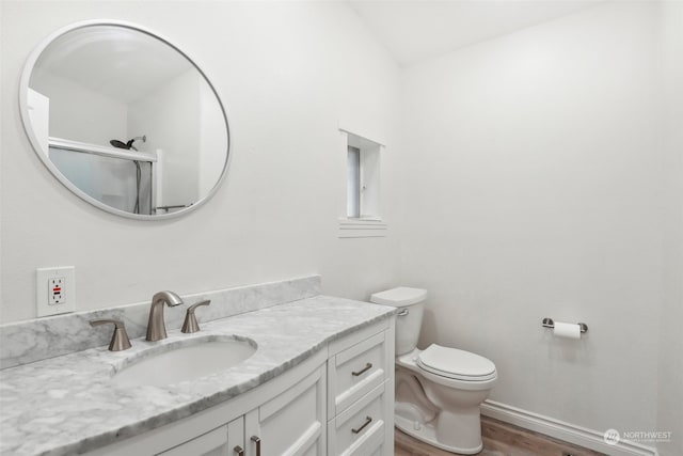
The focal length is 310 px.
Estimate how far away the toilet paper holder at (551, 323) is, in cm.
184.9
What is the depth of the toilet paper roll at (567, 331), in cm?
176.1
